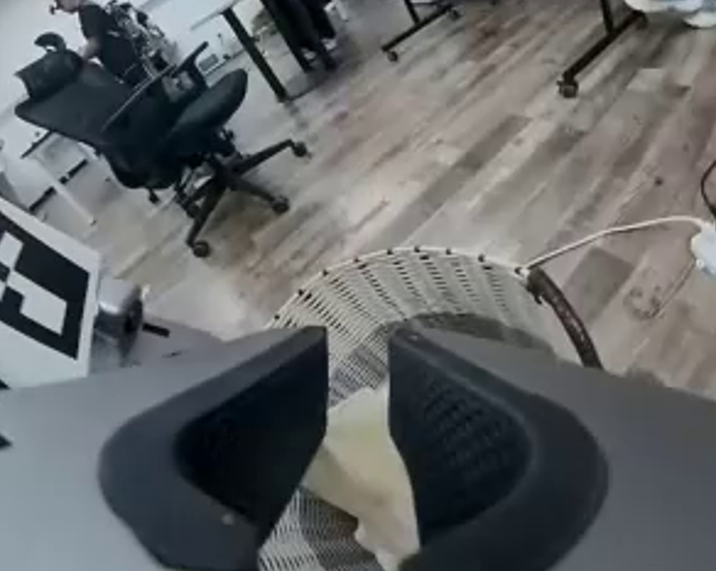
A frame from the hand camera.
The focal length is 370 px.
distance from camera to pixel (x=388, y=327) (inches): 22.8
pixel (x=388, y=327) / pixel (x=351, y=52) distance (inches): 95.0
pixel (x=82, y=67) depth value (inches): 51.8
